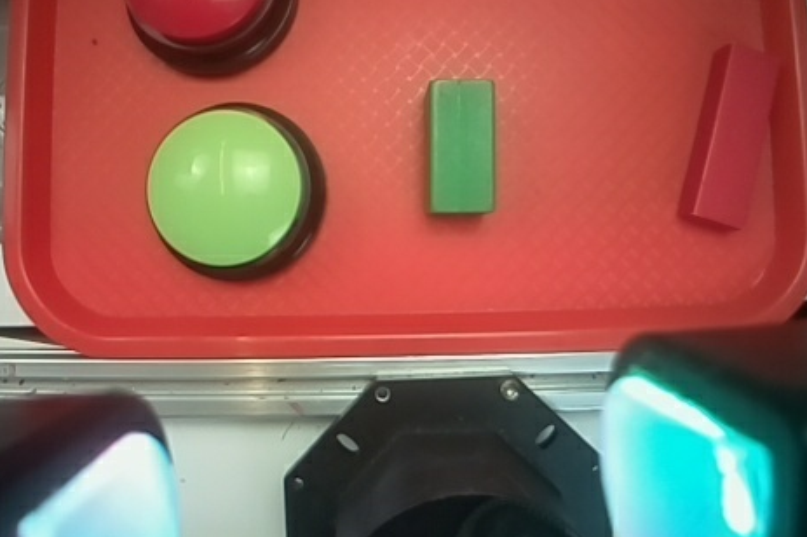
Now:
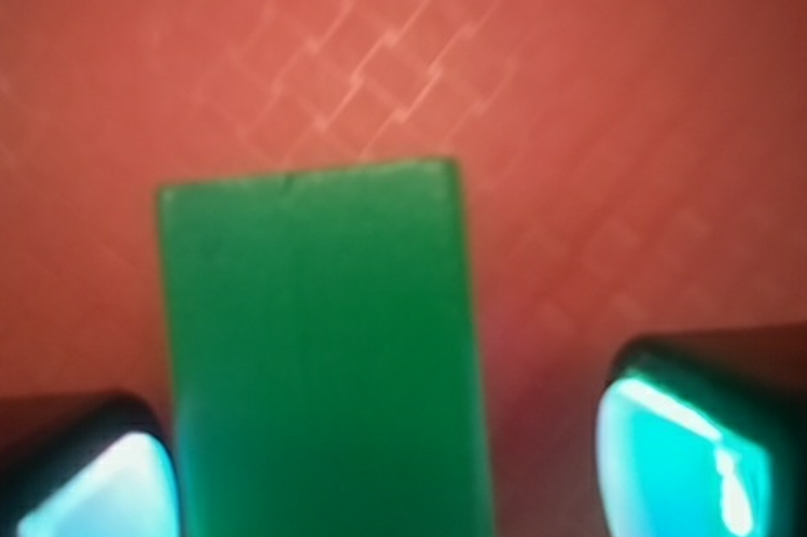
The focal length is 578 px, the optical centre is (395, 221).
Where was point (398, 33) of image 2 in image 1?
[479, 54]
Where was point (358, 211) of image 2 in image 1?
[472, 90]
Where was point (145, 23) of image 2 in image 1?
[407, 44]
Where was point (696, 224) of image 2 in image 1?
[563, 117]
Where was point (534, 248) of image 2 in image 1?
[513, 119]
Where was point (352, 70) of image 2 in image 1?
[465, 63]
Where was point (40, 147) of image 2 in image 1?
[374, 76]
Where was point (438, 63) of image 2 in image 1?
[490, 64]
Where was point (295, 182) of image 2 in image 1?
[460, 82]
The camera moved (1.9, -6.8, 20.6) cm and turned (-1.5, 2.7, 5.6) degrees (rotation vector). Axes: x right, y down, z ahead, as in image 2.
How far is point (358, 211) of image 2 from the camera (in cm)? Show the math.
In image 1: (472, 90)
Lens distortion: small
Corrected for the turn = (472, 90) rotated by (1.5, -2.7, -5.6) degrees = (431, 69)
Parallax in y = 69 - 211 = -142 px
Pixels from centre = 69 - 221 = -152 px
Depth = (focal length × move down - pixels from centre × move ahead) / parallax = (578 × (-6.8) - (-152) × 20.6) / (-142) = (-3930.4 - (-3131.2)) / (-142) = -799.2 / (-142) = 5.6 cm
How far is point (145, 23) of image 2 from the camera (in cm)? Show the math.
In image 1: (407, 44)
Lens distortion: small
Corrected for the turn = (407, 44) rotated by (1.5, -2.7, -5.6) degrees = (362, 28)
Parallax in x = 362 - 145 = 217 px
Pixels from centre = 362 - 395 = -33 px
Depth = (focal length × move right - pixels from centre × move ahead) / parallax = (578 × 1.9 - (-33) × 20.6) / 217 = (1098.2 - (-679.8)) / 217 = 1778 / 217 = 8.2 cm
